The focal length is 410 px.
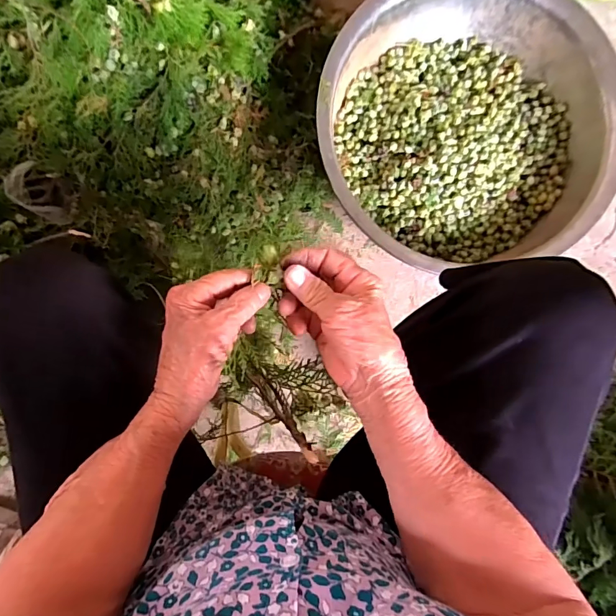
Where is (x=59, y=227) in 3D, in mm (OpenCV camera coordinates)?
(-364, -114, 583)

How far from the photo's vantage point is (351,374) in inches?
12.28

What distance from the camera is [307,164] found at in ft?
2.439

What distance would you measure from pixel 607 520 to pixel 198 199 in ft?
2.749

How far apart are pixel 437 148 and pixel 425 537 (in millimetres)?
574

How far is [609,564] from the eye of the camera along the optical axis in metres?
0.646

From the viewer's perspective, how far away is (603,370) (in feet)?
1.052

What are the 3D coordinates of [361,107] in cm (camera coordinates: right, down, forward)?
(7.7, -31.0, 72.5)

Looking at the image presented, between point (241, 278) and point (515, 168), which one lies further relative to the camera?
point (515, 168)

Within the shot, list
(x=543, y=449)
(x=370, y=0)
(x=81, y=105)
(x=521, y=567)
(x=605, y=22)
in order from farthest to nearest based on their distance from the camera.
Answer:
1. (x=605, y=22)
2. (x=370, y=0)
3. (x=81, y=105)
4. (x=543, y=449)
5. (x=521, y=567)

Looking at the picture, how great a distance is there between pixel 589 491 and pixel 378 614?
66.7 cm

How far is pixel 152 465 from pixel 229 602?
0.103 meters

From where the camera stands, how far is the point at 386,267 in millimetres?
760

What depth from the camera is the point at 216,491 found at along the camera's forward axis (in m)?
0.352

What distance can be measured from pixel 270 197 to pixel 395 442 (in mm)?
530

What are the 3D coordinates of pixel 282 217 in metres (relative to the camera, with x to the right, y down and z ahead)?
(-0.051, -0.148, 0.741)

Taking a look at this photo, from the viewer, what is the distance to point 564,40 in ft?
2.372

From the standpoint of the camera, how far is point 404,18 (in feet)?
2.337

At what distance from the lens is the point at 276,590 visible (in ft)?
0.730

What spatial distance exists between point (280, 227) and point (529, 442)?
53.6 cm

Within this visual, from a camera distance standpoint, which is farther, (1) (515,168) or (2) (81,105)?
(1) (515,168)

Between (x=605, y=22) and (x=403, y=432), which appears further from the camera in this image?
(x=605, y=22)

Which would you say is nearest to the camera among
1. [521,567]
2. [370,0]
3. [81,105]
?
[521,567]
